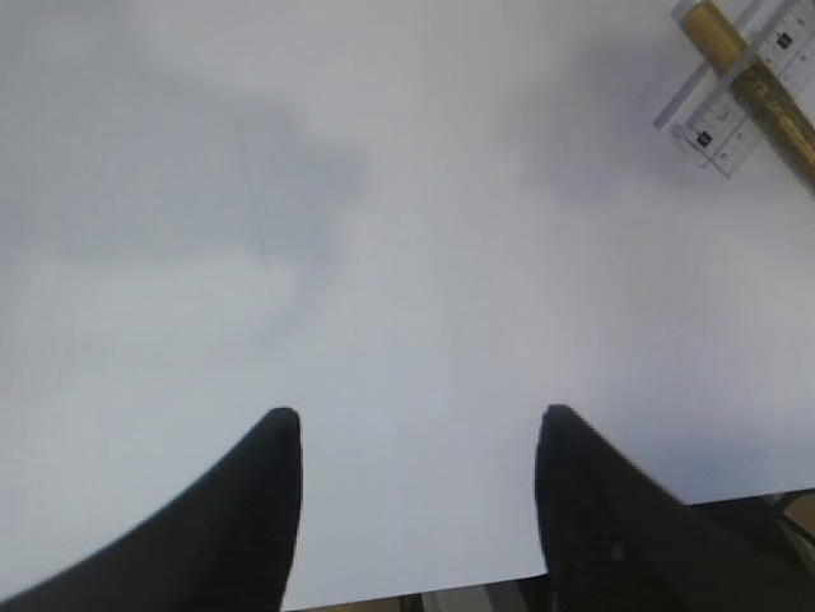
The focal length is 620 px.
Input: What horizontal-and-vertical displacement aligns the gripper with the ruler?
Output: Right: 12.0 cm, then up: 4.2 cm.
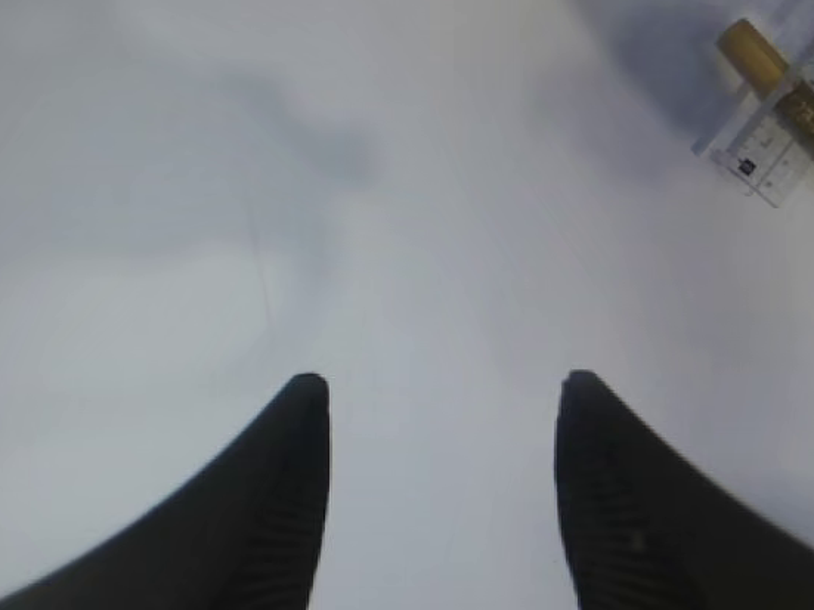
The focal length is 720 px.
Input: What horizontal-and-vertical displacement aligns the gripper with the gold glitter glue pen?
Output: Right: 11.0 cm, then up: 3.9 cm.
